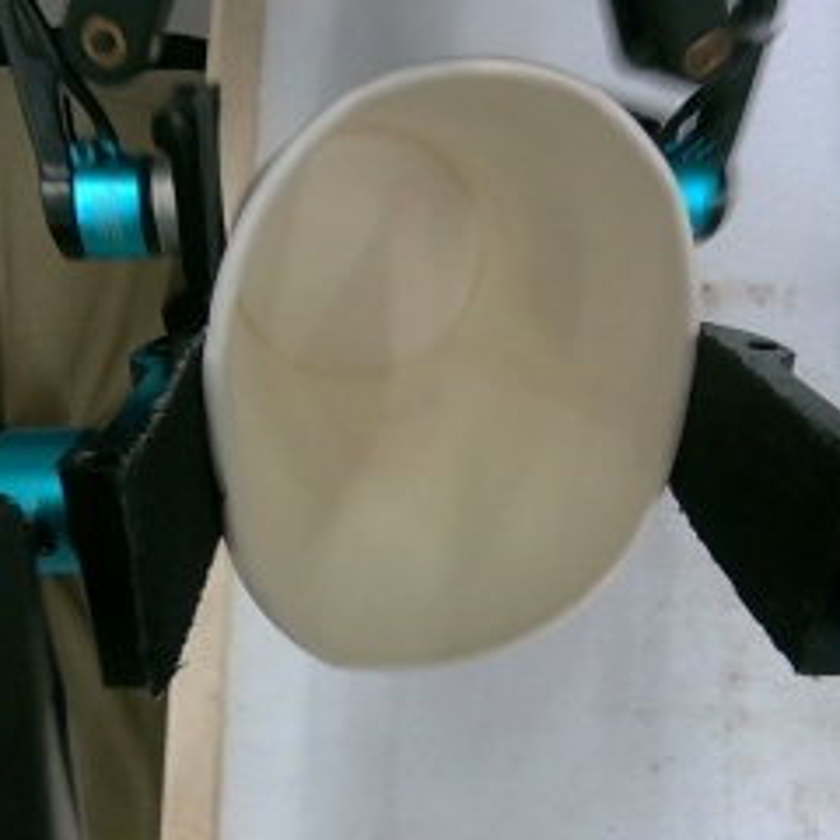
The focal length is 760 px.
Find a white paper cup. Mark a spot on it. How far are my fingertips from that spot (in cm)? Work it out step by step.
Where the fingertips would meet: pixel (451, 463), depth ~ 11.2 cm
White paper cup: pixel (449, 341), depth ~ 13.6 cm
Forward = object depth - fingertip depth = 13.6 - 11.2 = 2.4 cm
Right of the fingertips ~ 0.2 cm
Down from the fingertips ~ -2.0 cm
Straight-line distance = sqrt(forward**2 + right**2 + down**2) = sqrt(2.4**2 + 0.2**2 + (-2.0)**2) = 3.1 cm
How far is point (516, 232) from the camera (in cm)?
11.6
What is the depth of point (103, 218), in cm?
10.1
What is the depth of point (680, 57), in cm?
10.7
